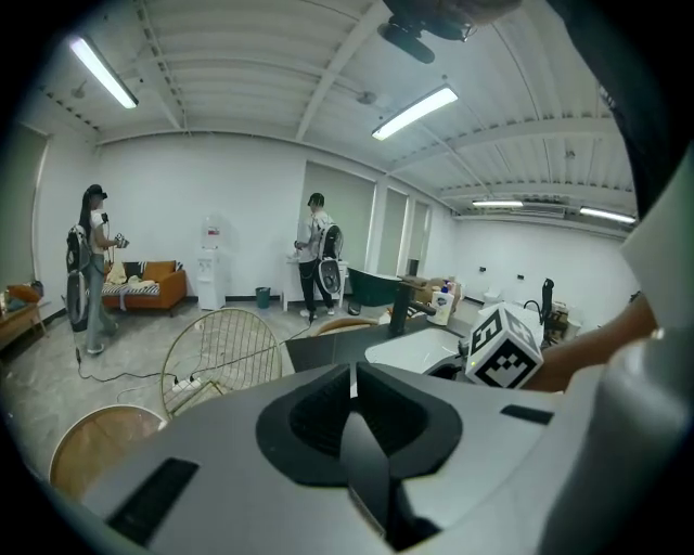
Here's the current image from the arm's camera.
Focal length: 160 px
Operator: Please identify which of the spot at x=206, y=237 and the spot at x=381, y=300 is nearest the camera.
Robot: spot at x=206, y=237
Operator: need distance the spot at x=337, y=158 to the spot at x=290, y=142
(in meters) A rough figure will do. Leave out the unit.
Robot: 0.9
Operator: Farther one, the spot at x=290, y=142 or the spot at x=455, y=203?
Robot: spot at x=455, y=203
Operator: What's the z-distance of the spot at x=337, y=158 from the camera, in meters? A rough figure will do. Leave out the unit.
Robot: 2.5
